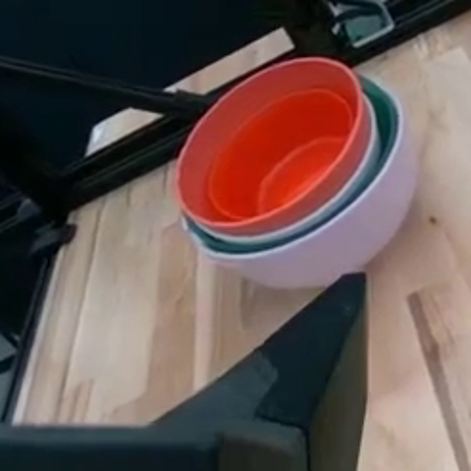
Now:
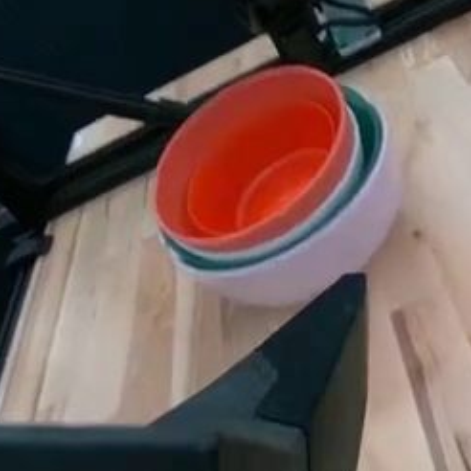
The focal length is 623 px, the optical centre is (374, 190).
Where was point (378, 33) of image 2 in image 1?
[391, 26]
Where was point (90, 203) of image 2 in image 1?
[112, 194]
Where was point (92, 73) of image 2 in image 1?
[108, 69]
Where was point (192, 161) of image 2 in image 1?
[213, 150]
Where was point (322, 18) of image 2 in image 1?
[337, 11]
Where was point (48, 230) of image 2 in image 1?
[71, 220]
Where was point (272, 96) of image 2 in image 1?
[291, 86]
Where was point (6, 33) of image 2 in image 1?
[23, 30]
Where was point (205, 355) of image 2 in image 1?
[227, 337]
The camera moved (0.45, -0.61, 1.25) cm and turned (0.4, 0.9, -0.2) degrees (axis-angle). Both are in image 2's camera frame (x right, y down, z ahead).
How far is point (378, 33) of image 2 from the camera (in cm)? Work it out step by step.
Match in image 1: (391, 26)
Lens distortion: small
Without the rotation = (391, 26) rotated by (-0.4, -0.9, 0.2) degrees = (382, 31)
Disparity in x = 382 − 378 = 4 px, too small to triangulate
Depth by eye ≈ 67.1 cm
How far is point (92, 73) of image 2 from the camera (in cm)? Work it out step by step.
Match in image 1: (108, 69)
Lens distortion: small
Without the rotation = (108, 69) rotated by (-0.4, -0.9, 0.2) degrees = (97, 72)
Disparity in x = 97 − 92 = 5 px, too small to triangulate
Depth by eye ≈ 148.9 cm
